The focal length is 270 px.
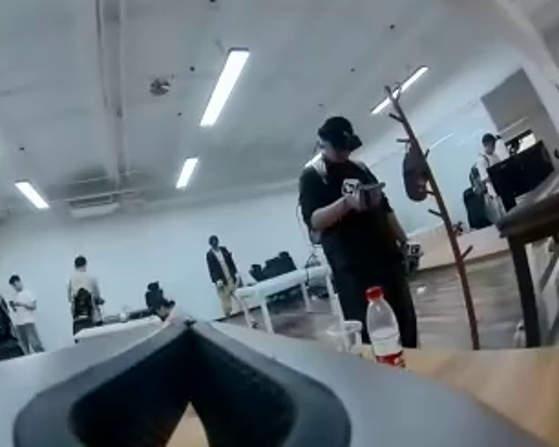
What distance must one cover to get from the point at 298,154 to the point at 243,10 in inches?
198.19

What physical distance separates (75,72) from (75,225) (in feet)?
12.883

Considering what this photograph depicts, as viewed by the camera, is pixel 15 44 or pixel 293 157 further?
pixel 293 157

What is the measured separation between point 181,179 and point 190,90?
1.828 meters

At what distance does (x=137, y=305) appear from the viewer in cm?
538.8

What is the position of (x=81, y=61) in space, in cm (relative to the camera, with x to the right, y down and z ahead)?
(-201.3, -174.8, 210.8)

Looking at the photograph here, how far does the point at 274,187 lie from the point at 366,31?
4.368 m

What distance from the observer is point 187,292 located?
5.981m

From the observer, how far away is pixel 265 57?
3.579m

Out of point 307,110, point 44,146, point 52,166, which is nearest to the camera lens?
point 44,146

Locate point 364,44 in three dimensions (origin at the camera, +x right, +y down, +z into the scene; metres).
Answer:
(1.537, -2.808, 4.105)

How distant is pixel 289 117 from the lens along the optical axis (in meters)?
5.624

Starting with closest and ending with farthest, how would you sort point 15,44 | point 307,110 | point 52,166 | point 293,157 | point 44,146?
point 15,44 < point 44,146 < point 52,166 < point 307,110 < point 293,157

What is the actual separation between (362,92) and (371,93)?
1.034 feet

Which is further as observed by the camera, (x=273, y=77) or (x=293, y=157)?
(x=293, y=157)

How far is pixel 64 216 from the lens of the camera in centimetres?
480.1

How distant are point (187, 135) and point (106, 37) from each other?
9.062ft

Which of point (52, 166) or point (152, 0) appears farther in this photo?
point (52, 166)

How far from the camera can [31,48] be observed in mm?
1629

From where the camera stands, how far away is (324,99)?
212.94 inches

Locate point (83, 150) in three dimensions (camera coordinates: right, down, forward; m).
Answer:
(-3.160, -1.177, 3.638)

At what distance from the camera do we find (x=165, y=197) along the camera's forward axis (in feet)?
19.678

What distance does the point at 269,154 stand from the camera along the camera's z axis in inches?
282.07
